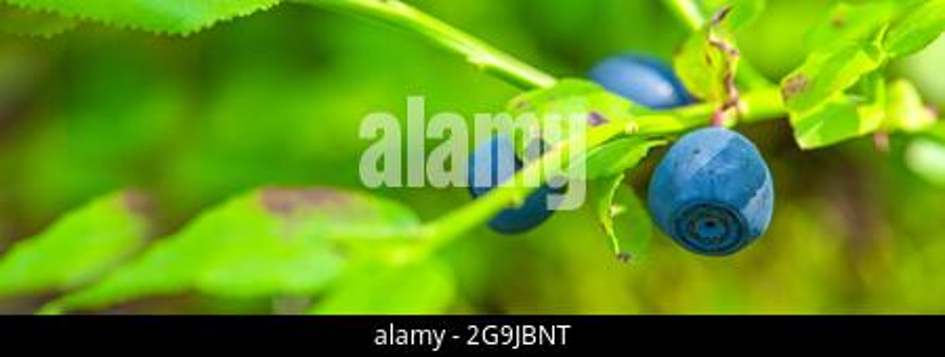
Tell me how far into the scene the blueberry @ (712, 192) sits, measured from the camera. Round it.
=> roughly 0.15m
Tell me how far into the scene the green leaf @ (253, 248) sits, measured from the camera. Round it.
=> roughly 0.14m
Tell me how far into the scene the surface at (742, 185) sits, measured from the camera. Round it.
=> roughly 0.15m
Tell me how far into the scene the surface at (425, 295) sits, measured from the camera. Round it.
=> roughly 0.13m
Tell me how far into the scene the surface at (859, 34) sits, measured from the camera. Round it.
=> roughly 0.15m
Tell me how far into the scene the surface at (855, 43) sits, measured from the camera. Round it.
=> roughly 0.15m
